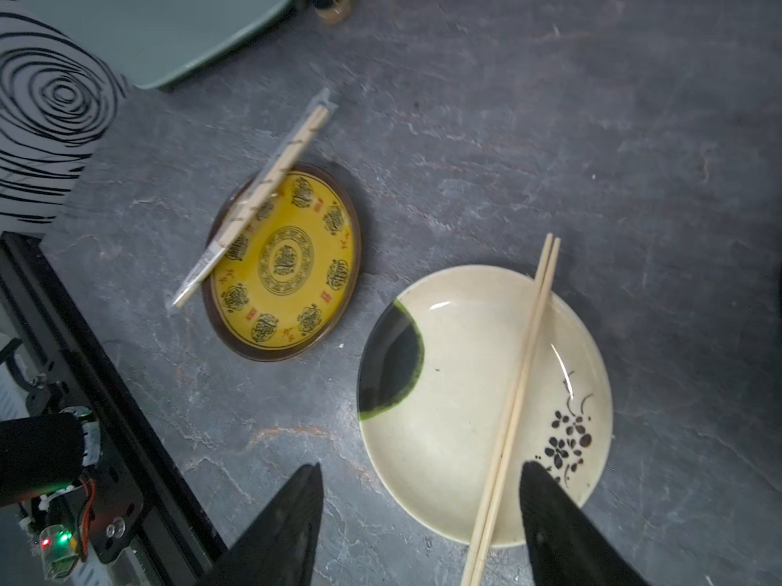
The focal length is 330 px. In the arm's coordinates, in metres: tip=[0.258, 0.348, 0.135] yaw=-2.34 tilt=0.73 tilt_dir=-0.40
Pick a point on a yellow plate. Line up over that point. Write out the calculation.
Yellow plate: pixel (280, 283)
Where the gripper would land: (479, 417)
Offset right in the image ≈ -0.160 m
Offset up in the image ≈ 0.090 m
Image right, in the arm's axes = (cos(yaw), sin(yaw)) = (cos(-2.34), sin(-2.34)) = (-0.696, -0.718)
Image up, in the arm's axes = (-sin(yaw), cos(yaw)) = (0.718, -0.696)
Move = offset right × image right + offset up × image up = -0.160 × (-0.696, -0.718) + 0.090 × (0.718, -0.696) = (0.176, 0.052) m
Goal = tip + move = (0.258, 0.348) + (0.176, 0.052) = (0.434, 0.400) m
Distance to move = √(0.176² + 0.052²) = 0.184 m
Lined up before moving (within 0.02 m)? 0.184 ≥ 0.02, so no
